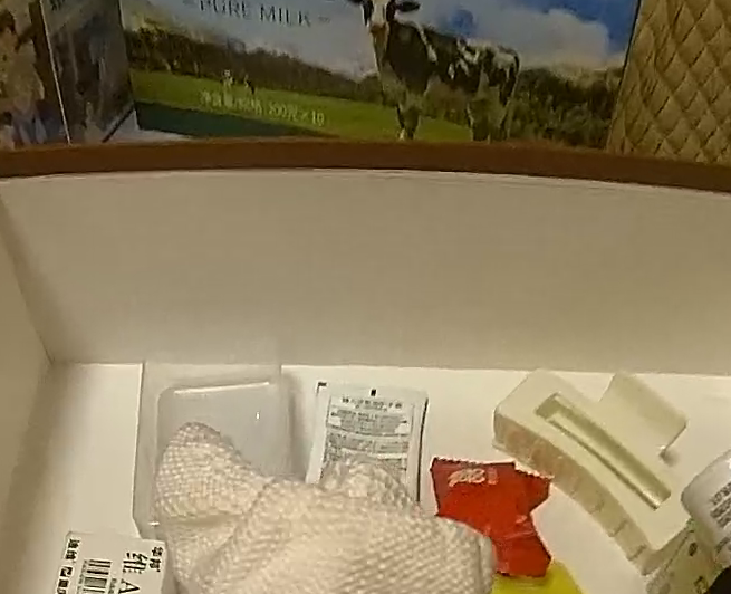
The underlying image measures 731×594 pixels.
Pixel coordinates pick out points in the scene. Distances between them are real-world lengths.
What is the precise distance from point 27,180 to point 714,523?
250 mm

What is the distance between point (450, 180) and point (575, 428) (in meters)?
0.104

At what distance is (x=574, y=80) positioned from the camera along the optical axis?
0.380 meters

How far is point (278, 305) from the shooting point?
330 mm

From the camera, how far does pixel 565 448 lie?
0.298 m

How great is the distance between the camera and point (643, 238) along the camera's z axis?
11.92 inches

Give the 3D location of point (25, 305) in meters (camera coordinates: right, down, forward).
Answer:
(-0.139, 0.000, 0.322)

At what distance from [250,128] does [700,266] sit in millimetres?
263

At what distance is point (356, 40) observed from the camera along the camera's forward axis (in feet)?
1.331

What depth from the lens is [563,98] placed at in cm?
38.9

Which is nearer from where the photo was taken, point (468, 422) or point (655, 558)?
point (655, 558)

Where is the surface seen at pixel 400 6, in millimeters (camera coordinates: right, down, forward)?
(17, -141, 386)

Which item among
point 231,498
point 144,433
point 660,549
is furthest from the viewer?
point 144,433

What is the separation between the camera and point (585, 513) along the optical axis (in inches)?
12.19

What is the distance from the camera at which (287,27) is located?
414 mm

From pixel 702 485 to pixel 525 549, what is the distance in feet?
0.336

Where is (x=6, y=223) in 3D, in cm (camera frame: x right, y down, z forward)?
(-13.5, -3.1, 29.5)

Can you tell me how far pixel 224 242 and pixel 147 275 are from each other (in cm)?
3.6

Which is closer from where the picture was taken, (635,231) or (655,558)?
(655,558)

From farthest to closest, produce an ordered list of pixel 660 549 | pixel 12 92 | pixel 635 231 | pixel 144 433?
pixel 12 92 → pixel 144 433 → pixel 635 231 → pixel 660 549

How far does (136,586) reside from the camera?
9.94 inches

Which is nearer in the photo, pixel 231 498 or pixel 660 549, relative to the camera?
pixel 231 498

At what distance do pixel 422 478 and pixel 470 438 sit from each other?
0.094ft
